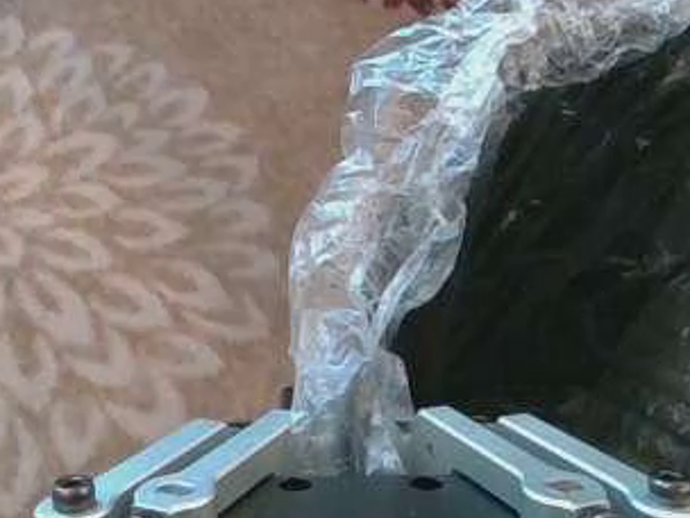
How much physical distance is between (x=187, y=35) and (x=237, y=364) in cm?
35.2

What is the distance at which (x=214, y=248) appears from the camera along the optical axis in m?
0.661

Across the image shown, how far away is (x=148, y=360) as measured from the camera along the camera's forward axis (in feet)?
1.933

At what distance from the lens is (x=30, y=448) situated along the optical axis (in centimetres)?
53.2

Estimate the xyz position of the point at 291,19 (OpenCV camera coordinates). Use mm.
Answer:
(-52, -234, 861)

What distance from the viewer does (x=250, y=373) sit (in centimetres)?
60.1

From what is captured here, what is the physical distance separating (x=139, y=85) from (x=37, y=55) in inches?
3.62

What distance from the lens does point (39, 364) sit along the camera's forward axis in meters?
0.568

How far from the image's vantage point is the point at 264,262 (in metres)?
0.664

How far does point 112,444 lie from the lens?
0.546m

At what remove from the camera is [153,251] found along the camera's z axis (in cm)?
64.5

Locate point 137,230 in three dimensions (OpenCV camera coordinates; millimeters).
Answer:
(-153, -21, 654)

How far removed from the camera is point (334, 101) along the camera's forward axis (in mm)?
799

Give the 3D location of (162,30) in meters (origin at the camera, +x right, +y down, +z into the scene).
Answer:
(-0.168, -0.210, 0.805)
